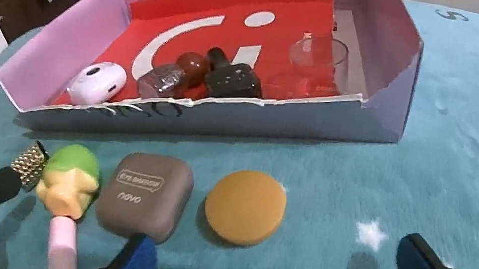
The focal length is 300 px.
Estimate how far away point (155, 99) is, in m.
0.15
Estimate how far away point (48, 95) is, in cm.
23.3
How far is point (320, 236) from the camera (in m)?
0.14
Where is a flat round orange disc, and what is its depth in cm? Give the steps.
Pixel: (245, 209)
Opposite edges: (221, 240), (268, 175)
Size in the image = √((268 − 221)² + (240 − 175)²) = 80 px
Physical size ≈ 3.8 cm
Distance from the camera = focal length × physical size / size in the image = 300 × 3.8 / 80 = 14.2 cm
